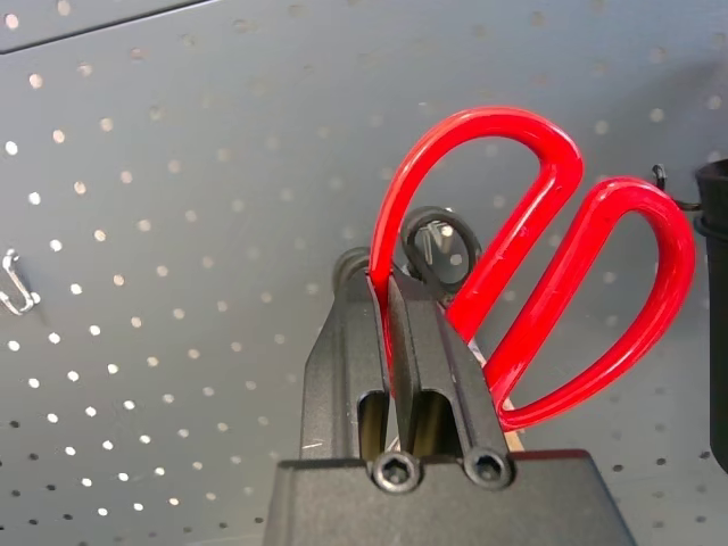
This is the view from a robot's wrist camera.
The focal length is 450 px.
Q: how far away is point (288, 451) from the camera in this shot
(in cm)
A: Depth: 26.3 centimeters.
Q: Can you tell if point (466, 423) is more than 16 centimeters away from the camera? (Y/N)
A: N
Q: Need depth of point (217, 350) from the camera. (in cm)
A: Depth: 24.4 centimeters.
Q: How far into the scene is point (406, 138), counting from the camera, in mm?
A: Somewhere near 205 millimeters.
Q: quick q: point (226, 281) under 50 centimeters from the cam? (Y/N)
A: Y
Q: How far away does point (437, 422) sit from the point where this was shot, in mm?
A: About 87 millimeters.
